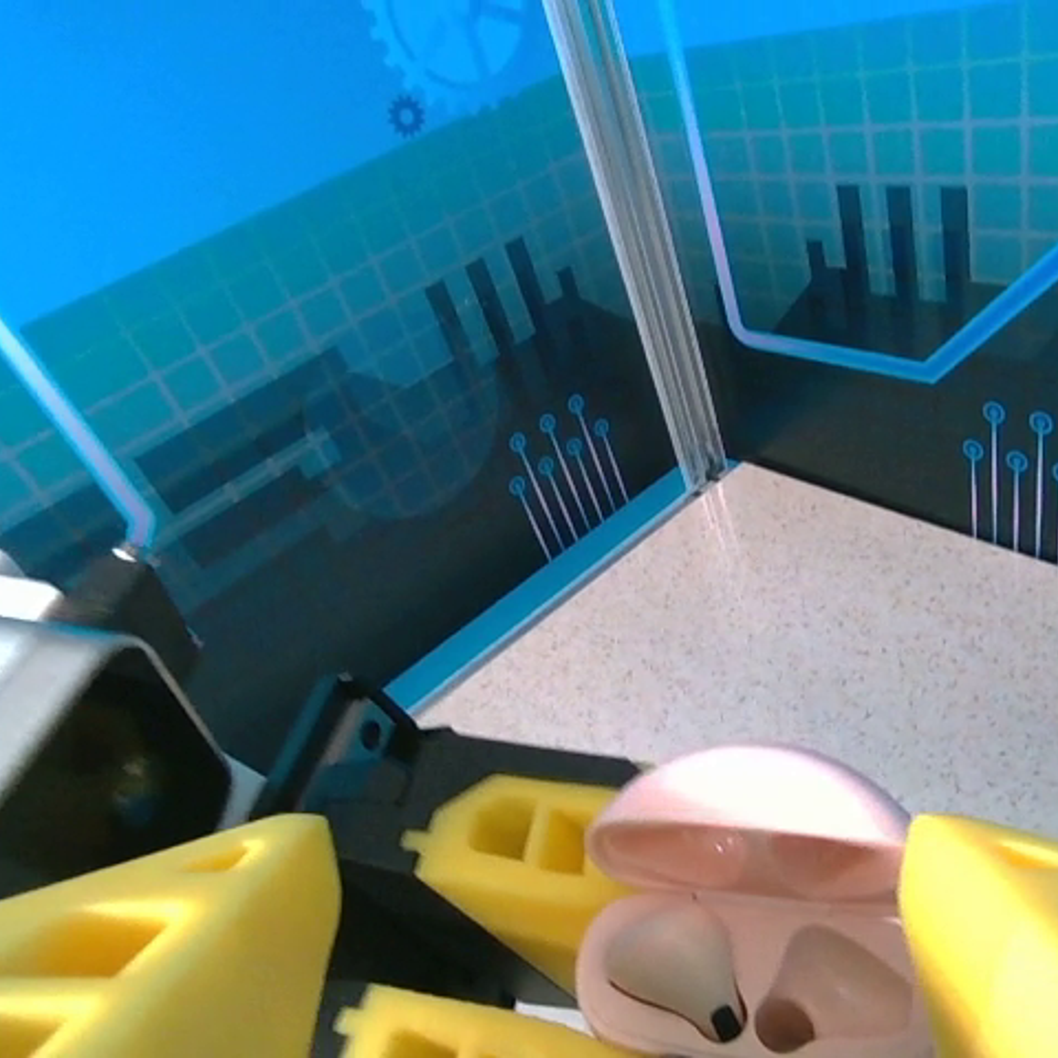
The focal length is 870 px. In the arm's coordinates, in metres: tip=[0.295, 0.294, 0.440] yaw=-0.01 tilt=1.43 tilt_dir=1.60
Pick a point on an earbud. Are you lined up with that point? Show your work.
Earbud: pixel (668, 959)
Spot straight below the gripper: (684, 1002)
Error right in the picture: about -0.002 m
Error up in the picture: about 0.006 m
Picture right, in the arm's axes = (cos(yaw), sin(yaw)) = (cos(-0.01), sin(-0.01)) = (1.000, -0.010)
Picture up, in the arm's axes = (-sin(yaw), cos(yaw)) = (0.010, 1.000)
Move = error right * picture right + error up * picture up = -0.002 * (1.000, -0.010) + 0.006 * (0.010, 1.000) = (-0.002, 0.006) m
Goal = tip + move = (0.295, 0.294) + (-0.002, 0.006) = (0.293, 0.300) m
Distance to move = sqrt((-0.002)^2 + 0.006^2) = 0.006 m
Lined up (within 0.02 m)? 0.006 < 0.02, so yes
